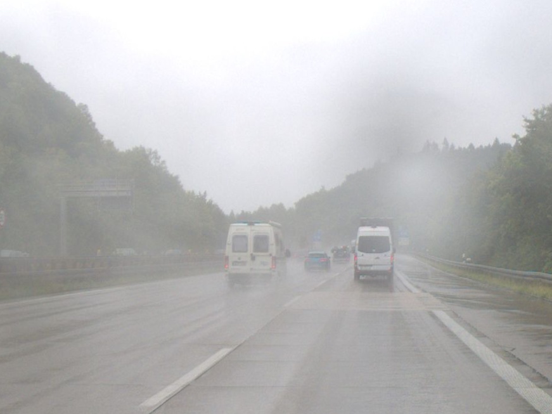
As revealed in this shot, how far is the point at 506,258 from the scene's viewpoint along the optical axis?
70.1 meters

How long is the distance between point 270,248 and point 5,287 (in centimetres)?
1019

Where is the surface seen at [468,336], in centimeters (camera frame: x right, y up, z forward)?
(349, -225, 1839)

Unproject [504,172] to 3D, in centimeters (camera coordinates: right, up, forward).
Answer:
(1623, 240, 7177)

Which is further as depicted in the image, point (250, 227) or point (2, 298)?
point (250, 227)

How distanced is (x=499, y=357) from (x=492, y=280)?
31.5 meters

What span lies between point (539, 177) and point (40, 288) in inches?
1324

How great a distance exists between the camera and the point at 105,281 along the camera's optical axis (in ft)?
140

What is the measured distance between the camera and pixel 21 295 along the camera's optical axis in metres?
32.1

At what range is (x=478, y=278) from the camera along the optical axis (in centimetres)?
5113

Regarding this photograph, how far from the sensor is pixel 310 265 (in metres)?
73.0

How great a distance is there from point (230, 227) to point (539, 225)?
29.5 meters

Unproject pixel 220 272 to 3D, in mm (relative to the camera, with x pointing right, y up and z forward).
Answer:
(-1990, -2313, 37964)

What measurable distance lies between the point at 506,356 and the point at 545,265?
4125cm

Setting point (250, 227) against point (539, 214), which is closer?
point (250, 227)

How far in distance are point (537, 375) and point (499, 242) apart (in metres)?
65.9

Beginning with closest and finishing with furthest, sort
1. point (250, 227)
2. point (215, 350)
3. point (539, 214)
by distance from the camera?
1. point (215, 350)
2. point (250, 227)
3. point (539, 214)

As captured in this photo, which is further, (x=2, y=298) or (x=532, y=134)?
(x=532, y=134)

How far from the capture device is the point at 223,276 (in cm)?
3776

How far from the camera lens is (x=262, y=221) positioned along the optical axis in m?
38.2

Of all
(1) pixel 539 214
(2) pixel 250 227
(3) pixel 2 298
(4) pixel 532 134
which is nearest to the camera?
(3) pixel 2 298

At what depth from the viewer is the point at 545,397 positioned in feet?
34.3

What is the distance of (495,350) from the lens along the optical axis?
1543 centimetres
